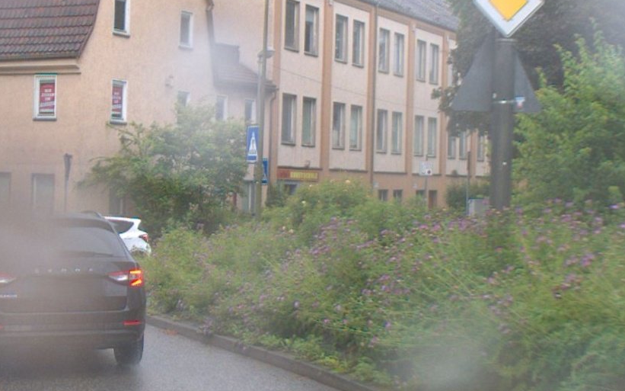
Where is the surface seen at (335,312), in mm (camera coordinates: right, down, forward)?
(202, 1010, 11270)

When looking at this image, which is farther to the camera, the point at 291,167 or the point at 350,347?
the point at 291,167

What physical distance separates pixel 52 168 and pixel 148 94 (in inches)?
180

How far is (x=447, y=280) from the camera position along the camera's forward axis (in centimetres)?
935

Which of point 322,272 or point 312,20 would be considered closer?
point 322,272

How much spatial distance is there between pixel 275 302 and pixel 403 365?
2.85m

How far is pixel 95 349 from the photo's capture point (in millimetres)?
10776

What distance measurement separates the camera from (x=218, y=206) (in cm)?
4023

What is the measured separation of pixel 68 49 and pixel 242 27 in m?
13.1

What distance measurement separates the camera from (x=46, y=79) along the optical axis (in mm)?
38791

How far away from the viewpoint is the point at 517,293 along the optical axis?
8128mm

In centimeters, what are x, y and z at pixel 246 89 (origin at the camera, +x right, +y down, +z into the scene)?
(-258, -390, 4739)

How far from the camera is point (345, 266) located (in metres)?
10.9

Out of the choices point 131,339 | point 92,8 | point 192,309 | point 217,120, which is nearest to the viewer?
point 131,339

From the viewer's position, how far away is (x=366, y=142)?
5827cm

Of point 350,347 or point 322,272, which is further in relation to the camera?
point 322,272

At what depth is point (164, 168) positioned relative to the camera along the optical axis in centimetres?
3857

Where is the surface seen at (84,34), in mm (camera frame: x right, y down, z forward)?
(-7199, -4822, 38311)

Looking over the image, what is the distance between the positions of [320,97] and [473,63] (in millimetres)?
25799

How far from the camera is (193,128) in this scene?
131 feet

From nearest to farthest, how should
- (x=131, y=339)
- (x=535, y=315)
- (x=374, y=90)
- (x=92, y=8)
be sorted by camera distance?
1. (x=535, y=315)
2. (x=131, y=339)
3. (x=92, y=8)
4. (x=374, y=90)

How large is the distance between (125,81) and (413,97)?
25.7 meters

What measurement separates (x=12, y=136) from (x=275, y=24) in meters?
13.9
